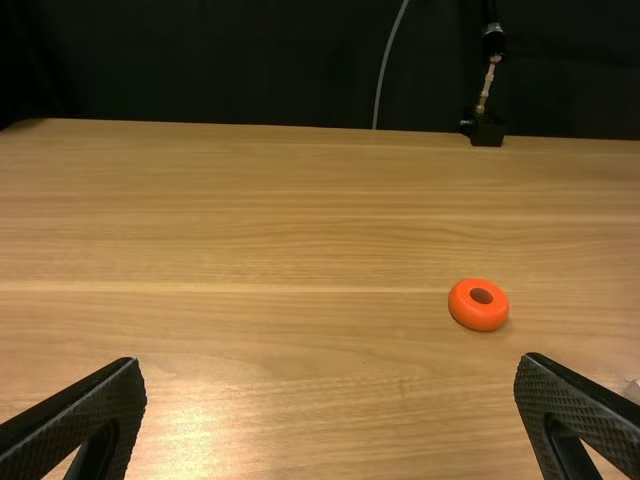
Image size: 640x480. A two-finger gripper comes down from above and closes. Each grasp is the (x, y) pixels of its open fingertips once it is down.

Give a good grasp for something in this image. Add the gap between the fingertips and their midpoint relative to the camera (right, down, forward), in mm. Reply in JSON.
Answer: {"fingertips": [[434, 293], [519, 330]], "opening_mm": 65, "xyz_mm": [115, 56, 295]}

